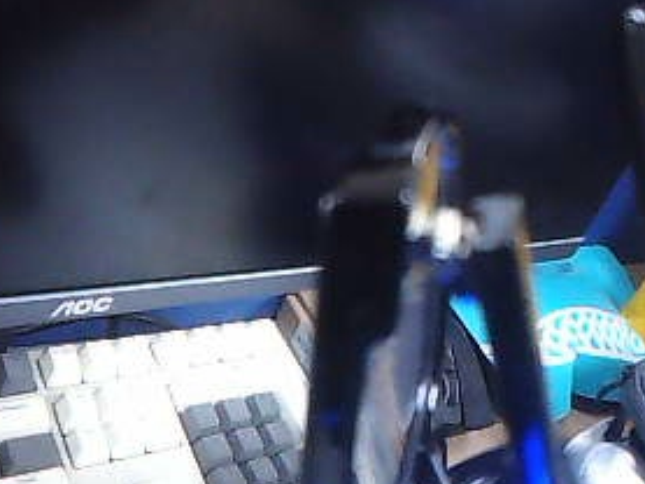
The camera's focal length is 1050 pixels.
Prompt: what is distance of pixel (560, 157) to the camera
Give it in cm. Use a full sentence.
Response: Seen from the camera, pixel (560, 157) lies at a depth of 52.8 centimetres.

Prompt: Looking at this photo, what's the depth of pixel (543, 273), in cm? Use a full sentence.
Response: Pixel (543, 273) is at a depth of 77.5 centimetres.

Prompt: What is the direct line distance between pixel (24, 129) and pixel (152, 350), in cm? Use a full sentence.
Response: The 3D distance between pixel (24, 129) and pixel (152, 350) comes to 26.3 centimetres.

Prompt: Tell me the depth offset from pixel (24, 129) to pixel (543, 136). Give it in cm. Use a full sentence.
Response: The depth of pixel (543, 136) exceeds that of pixel (24, 129) by 15.1 centimetres.

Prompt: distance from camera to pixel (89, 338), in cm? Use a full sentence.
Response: Looking through the camera, pixel (89, 338) is about 59.2 centimetres away.

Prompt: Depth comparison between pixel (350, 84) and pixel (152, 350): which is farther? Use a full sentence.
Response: For pixel (350, 84) versus pixel (152, 350), the deeper object is pixel (152, 350).

